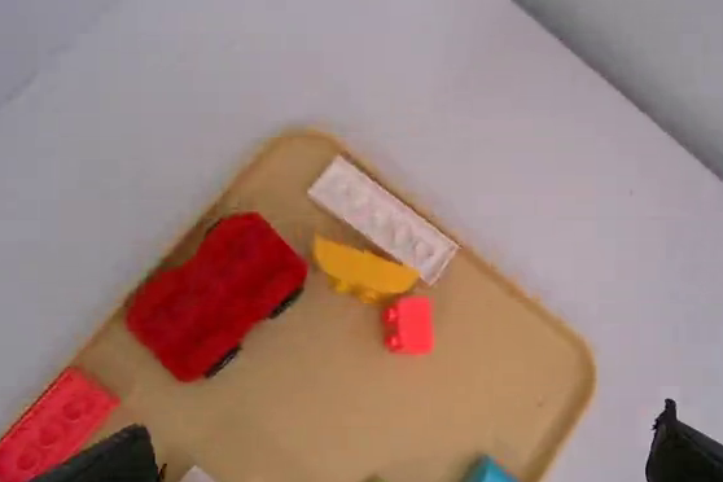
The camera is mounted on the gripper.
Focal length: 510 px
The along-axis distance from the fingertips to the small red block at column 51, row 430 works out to 13.6 centimetres.
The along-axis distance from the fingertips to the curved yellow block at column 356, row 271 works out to 19.4 centimetres.
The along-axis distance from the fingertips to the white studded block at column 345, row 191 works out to 23.9 centimetres.
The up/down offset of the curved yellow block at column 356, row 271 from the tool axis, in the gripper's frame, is 6.0 centimetres down.
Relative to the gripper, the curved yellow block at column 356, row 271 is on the left.
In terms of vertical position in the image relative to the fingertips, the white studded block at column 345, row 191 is further up.
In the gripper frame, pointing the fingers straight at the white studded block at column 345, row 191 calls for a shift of 3.6 centimetres left and 2.6 centimetres down.
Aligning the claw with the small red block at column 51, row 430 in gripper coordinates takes 19.2 centimetres left and 12.9 centimetres down.
